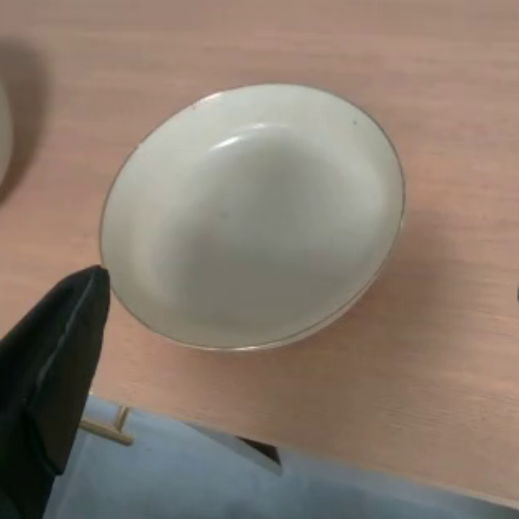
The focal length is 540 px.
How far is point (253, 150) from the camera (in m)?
0.259
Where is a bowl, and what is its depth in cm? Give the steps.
Pixel: (253, 212)
Edge pixels: (102, 216), (401, 216)
Size in pixels = 401 - 102 = 299 px
Actual size ~ 13.3 cm
Depth = focal length * actual size / size in pixels = 540 * 13.3 / 299 = 24.0 cm
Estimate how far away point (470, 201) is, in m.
0.226
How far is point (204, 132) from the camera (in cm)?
26.0
